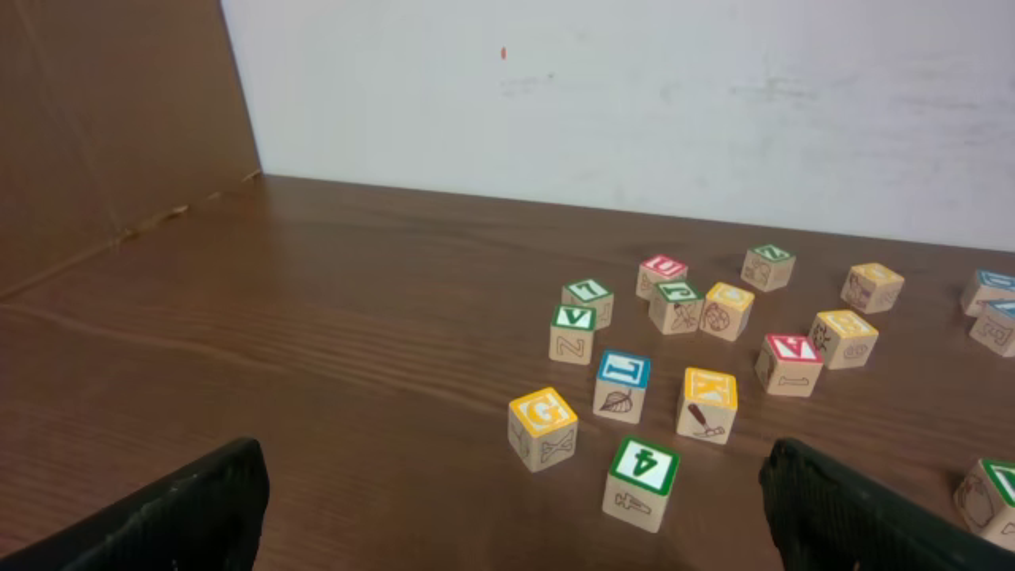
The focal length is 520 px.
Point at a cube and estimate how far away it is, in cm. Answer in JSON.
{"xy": [646, 462], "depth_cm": 26.3}
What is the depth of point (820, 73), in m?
0.50
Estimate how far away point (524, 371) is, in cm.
36.7
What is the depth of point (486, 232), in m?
0.56
